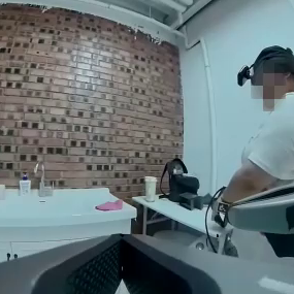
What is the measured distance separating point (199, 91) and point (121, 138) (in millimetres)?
972

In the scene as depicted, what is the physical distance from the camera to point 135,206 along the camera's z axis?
1374 millimetres

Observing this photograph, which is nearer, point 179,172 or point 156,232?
point 179,172

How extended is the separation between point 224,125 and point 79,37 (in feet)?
4.907

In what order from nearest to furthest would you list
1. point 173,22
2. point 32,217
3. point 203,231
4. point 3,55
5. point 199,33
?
point 32,217 < point 203,231 < point 3,55 < point 199,33 < point 173,22

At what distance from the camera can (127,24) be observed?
1.467 meters

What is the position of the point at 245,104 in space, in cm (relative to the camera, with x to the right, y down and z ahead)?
(80.8, -35.2, 120.2)

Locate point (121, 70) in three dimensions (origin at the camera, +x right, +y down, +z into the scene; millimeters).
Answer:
(-224, -718, 1381)

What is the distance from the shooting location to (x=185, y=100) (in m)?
1.773

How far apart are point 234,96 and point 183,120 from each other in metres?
0.617

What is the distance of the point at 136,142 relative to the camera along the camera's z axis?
1424 mm

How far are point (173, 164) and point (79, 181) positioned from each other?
765mm

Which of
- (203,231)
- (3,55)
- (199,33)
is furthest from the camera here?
(199,33)

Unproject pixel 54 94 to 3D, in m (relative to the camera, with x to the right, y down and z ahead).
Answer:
(-0.696, -0.420, 1.042)

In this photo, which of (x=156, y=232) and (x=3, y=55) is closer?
(x=3, y=55)

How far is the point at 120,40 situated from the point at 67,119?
0.971 meters

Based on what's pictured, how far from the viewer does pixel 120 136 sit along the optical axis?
1.336 metres

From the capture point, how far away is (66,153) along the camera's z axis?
1.073m

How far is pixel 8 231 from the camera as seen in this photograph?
47.7 cm

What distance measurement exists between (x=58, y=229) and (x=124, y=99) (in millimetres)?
1153

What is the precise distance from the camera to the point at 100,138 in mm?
1235

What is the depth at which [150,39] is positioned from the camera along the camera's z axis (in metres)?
1.619

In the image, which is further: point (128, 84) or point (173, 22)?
point (173, 22)
